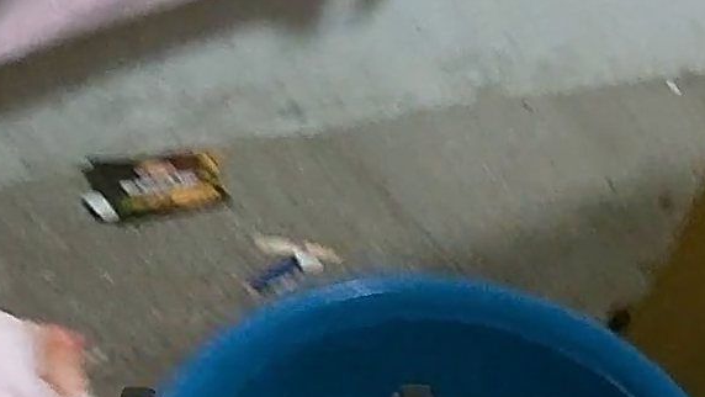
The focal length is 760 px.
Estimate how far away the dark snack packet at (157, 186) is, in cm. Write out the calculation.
Real span: about 21.9 cm
Edge pixels: (85, 195), (221, 180)
Apparent span = sqrt((221 - 85)^2 + (195 - 180)^2) = 137 px
Distance = focal length * real span / apparent span = 760 * 21.9 / 137 = 121.5 cm
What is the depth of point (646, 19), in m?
1.664
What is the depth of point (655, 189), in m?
1.420
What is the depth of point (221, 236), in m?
1.123
